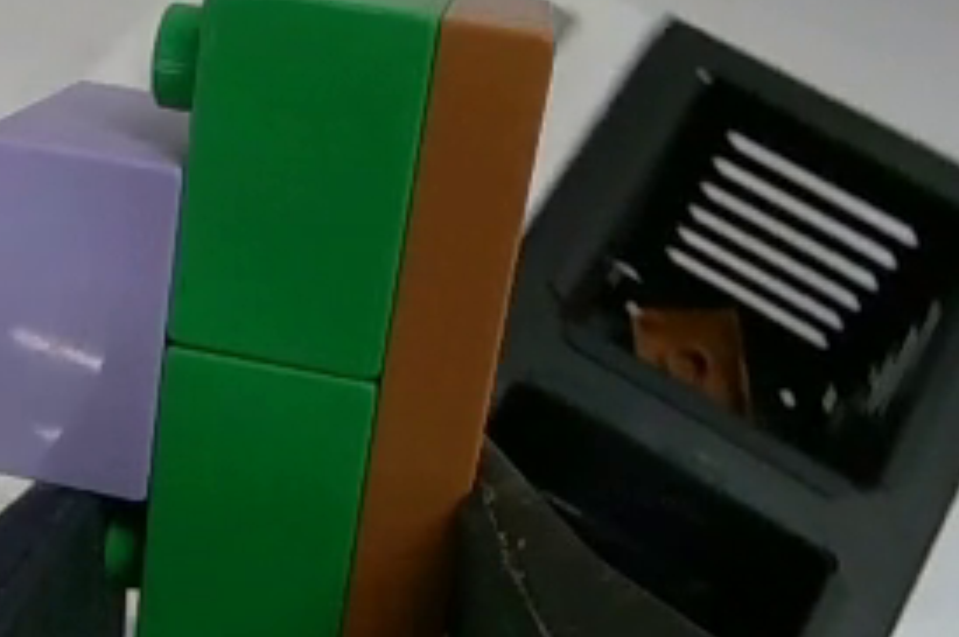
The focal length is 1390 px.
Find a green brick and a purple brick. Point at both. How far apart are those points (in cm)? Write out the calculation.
Green brick: pixel (302, 68), depth ≈ 11.3 cm
Purple brick: pixel (61, 201), depth ≈ 12.0 cm
Gap across the image ≈ 2.4 cm
Depth gap = 12.0 - 11.3 = 0.7 cm
Straight-line distance = √(gap across the image² + depth gap²) = √(2.4² + 0.7²) = 2.5 cm
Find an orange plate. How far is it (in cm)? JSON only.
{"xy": [495, 36], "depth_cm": 11.1}
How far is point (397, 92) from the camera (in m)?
0.11
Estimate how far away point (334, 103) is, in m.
0.11
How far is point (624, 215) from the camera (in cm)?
31.5
